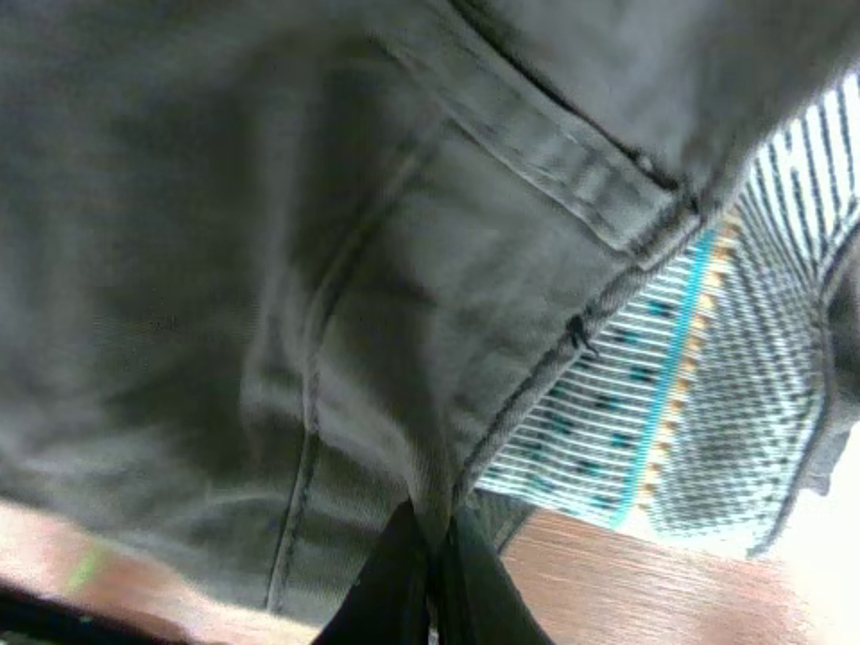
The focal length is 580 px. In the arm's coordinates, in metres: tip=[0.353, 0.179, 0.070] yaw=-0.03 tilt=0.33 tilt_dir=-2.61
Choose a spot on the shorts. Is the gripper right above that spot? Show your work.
Shorts: at (223, 269)
Where the gripper would land: (514, 294)
Offset right in the picture ≈ -0.080 m
Offset up in the picture ≈ 0.002 m
Picture right, in the arm's axes = (cos(yaw), sin(yaw)) = (cos(-0.03), sin(-0.03)) = (1.000, -0.030)
Picture up, in the arm's axes = (-sin(yaw), cos(yaw)) = (0.030, 1.000)
Move = offset right * picture right + offset up * picture up = -0.080 * (1.000, -0.030) + 0.002 * (0.030, 1.000) = (-0.080, 0.004) m
Target = tip + move = (0.353, 0.179) + (-0.080, 0.004) = (0.273, 0.183) m
Length of the move = sqrt((-0.080)^2 + 0.004^2) = 0.080 m
Lined up (within 0.02 m)? 0.080 >= 0.02, so no
